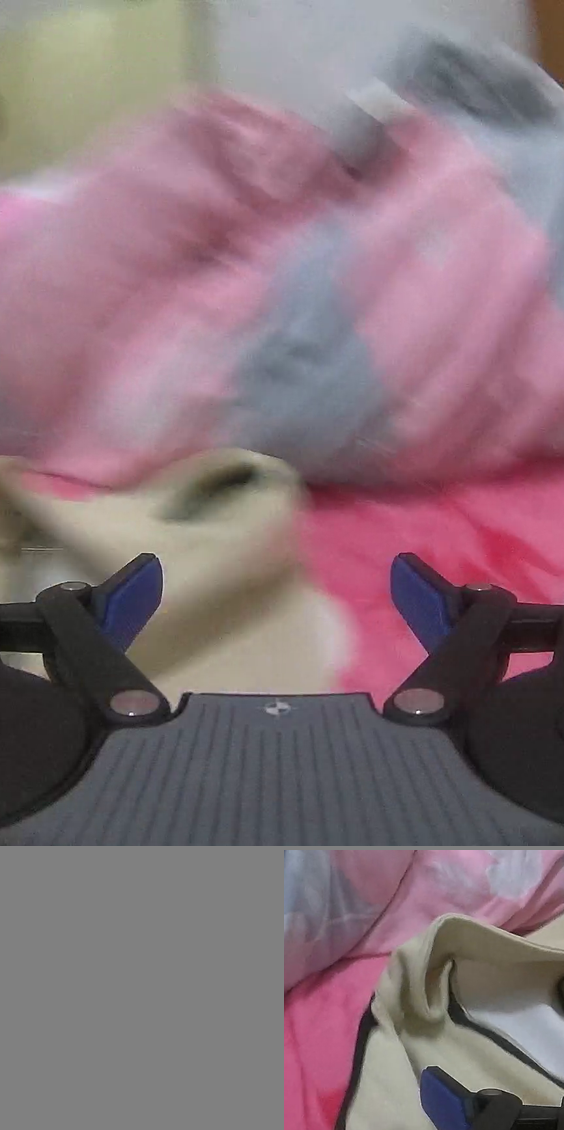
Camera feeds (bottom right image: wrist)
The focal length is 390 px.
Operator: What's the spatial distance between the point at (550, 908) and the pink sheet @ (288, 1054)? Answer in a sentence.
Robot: The distance is about 27.9cm.
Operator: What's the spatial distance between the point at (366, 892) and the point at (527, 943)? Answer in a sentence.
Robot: The distance is about 15.1cm.
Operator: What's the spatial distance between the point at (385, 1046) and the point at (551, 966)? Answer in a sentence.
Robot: The distance is about 14.5cm.
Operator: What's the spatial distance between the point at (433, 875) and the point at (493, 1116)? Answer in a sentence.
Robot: The distance is about 30.7cm.
